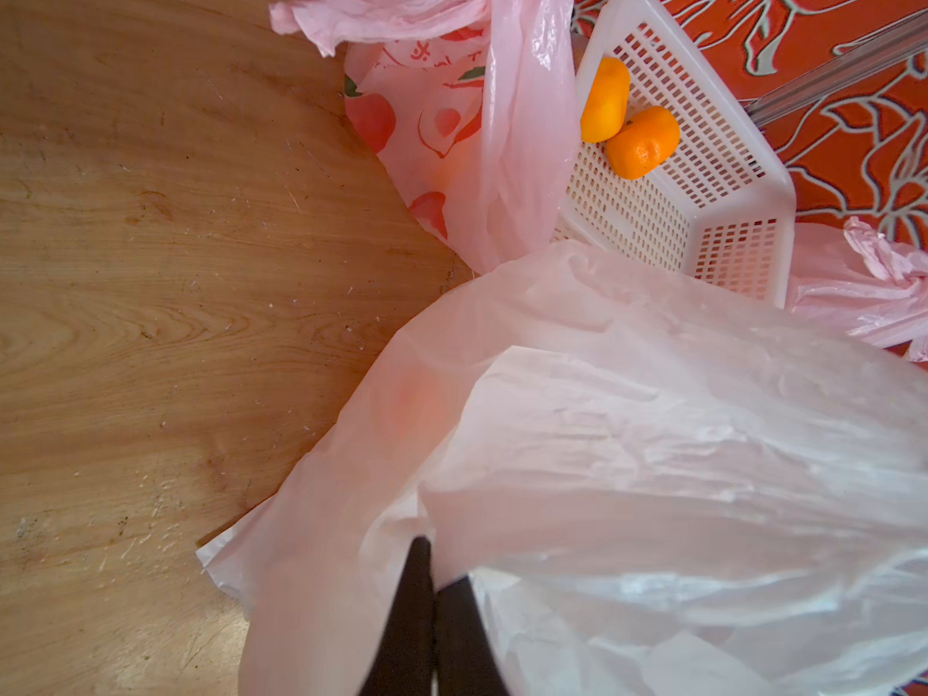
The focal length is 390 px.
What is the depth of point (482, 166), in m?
0.272
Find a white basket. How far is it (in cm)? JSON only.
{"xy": [703, 218], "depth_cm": 55.7}
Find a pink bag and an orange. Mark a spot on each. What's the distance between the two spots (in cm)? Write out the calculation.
Pink bag: pixel (882, 294), depth ≈ 42.5 cm
Orange: pixel (648, 140), depth ≈ 43.2 cm
Gap in the image plane ≈ 29.6 cm
Depth gap = 43.2 − 42.5 = 0.7 cm
Total distance = √(gap in the image plane² + depth gap²) = √(29.6² + 0.7²) = 29.6 cm
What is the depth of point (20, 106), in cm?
24.9
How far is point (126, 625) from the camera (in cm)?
25.3
